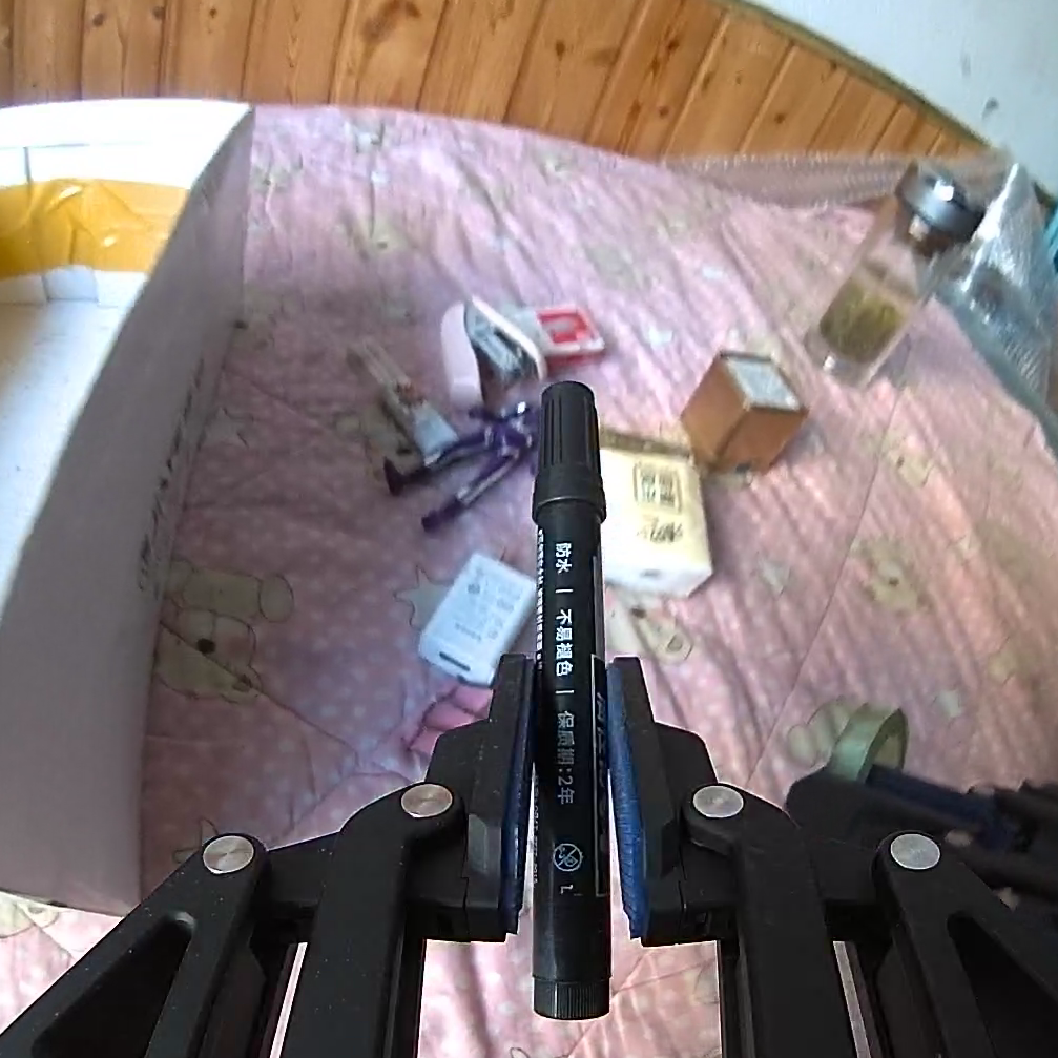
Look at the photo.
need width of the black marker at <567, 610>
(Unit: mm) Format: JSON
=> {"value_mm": 12}
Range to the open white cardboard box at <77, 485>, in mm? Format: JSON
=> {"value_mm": 113}
